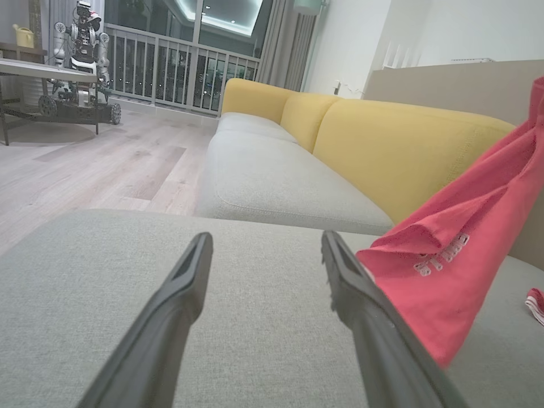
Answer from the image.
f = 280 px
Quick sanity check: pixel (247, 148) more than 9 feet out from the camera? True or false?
false
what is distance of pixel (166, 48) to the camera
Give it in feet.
I'd estimate 11.9 feet.
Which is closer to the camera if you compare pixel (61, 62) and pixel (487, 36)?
Should be pixel (487, 36).
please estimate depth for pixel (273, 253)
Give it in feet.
That's 1.4 feet.
